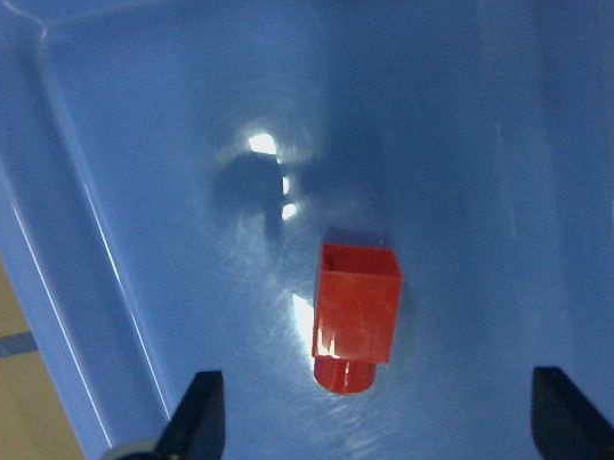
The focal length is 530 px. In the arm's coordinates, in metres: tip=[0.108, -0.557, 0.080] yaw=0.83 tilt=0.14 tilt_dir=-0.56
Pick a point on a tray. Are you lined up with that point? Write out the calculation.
Tray: pixel (479, 123)
Spot straight below the gripper: (362, 311)
Offset right in the image ~ 0.051 m
Offset up in the image ~ 0.069 m
Image right, in the arm's axes = (cos(yaw), sin(yaw)) = (cos(0.83), sin(0.83)) = (0.675, 0.738)
Image up, in the arm's axes = (-sin(yaw), cos(yaw)) = (-0.738, 0.675)
Move = offset right * image right + offset up * image up = 0.051 * (0.675, 0.738) + 0.069 * (-0.738, 0.675) = (-0.016, 0.084) m
Target = tip + move = (0.108, -0.557) + (-0.016, 0.084) = (0.092, -0.473) m
Distance to move = sqrt((-0.016)**2 + 0.084**2) = 0.086 m
Lined up (within 0.02 m)? 0.086 >= 0.02, so no
